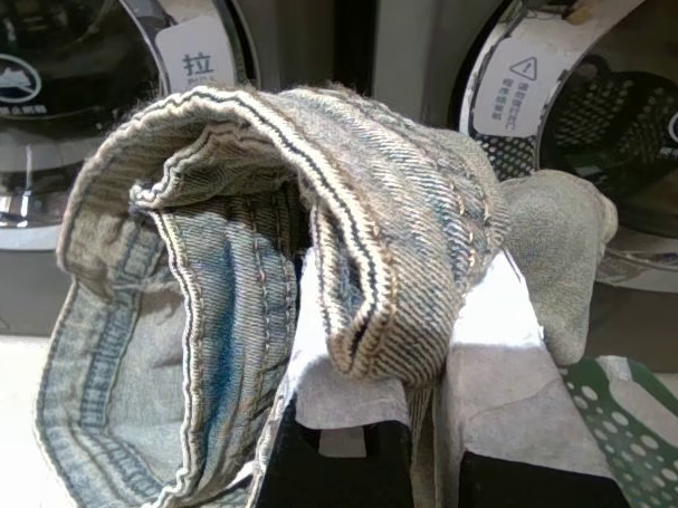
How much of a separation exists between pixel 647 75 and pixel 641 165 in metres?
0.115

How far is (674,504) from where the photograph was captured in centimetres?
78.2

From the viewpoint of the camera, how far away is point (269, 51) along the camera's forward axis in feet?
1.850

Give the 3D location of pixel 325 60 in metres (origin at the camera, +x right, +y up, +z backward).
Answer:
(-0.011, 0.159, -0.601)

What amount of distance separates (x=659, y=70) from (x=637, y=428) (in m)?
0.386

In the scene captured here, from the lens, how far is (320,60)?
597mm

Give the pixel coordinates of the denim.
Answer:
(251, 245)

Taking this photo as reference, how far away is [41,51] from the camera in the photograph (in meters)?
0.570

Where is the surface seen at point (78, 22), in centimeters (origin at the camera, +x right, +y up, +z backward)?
(-19.4, 17.2, -54.3)

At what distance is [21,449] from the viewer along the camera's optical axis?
39.17 inches

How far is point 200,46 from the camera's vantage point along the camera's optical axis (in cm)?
55.2

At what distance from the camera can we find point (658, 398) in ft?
2.265

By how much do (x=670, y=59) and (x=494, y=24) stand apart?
0.132m

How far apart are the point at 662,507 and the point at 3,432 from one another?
855 millimetres

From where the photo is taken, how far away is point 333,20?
569 millimetres
